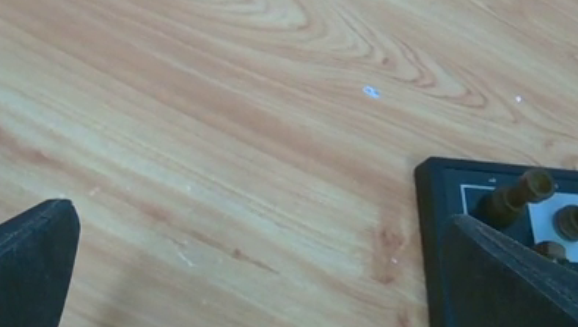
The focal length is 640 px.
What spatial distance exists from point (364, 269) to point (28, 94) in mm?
164

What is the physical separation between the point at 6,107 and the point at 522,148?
24.6cm

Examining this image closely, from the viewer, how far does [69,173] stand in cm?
26.1

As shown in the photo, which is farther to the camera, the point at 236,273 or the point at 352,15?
the point at 352,15

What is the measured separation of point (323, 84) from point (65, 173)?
5.03 inches

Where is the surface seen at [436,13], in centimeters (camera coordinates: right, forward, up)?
(8.0, 34.5, 8.1)

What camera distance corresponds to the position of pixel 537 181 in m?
0.264

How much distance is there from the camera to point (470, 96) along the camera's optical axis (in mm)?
329

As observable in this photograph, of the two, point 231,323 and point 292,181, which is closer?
point 231,323

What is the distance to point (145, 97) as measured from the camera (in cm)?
28.3

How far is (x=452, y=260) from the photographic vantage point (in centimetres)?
14.3

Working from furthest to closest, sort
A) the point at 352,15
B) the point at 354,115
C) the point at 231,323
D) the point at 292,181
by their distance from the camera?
the point at 352,15 → the point at 354,115 → the point at 292,181 → the point at 231,323

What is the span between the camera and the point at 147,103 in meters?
0.282

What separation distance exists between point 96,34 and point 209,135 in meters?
0.072

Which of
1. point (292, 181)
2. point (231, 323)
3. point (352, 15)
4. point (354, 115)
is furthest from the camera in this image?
point (352, 15)

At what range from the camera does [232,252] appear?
0.265 metres

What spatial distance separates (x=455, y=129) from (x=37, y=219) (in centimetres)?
23.6

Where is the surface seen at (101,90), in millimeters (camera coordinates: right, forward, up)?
(-84, 279, 33)

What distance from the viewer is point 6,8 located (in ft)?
0.927

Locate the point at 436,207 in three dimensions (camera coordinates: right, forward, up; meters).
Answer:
(0.064, 0.281, -0.019)

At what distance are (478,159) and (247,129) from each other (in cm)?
11.6

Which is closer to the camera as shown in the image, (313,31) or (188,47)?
(188,47)

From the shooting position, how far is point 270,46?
31.1 centimetres
